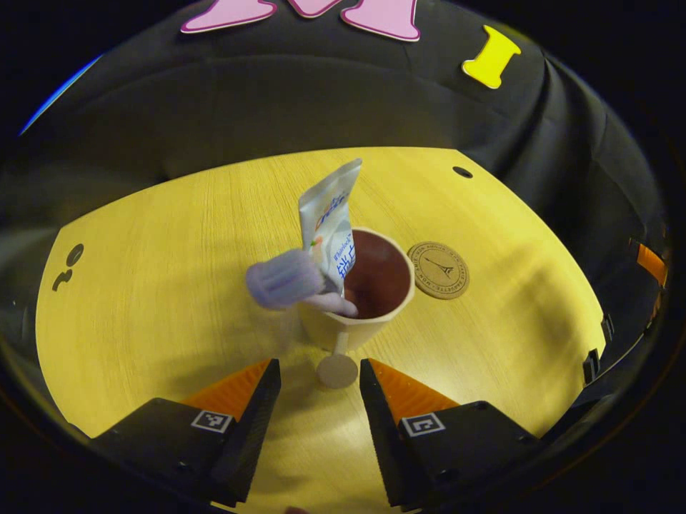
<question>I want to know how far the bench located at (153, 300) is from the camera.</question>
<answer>Around 185 mm</answer>
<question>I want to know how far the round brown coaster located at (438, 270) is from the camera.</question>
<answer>Around 270 mm</answer>
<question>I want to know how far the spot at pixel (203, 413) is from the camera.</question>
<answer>Around 58 mm</answer>
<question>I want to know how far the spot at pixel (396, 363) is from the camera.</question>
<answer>Around 192 mm</answer>
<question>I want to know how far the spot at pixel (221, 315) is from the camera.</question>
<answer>Around 194 mm</answer>
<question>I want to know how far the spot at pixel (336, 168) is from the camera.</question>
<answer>Around 386 mm</answer>
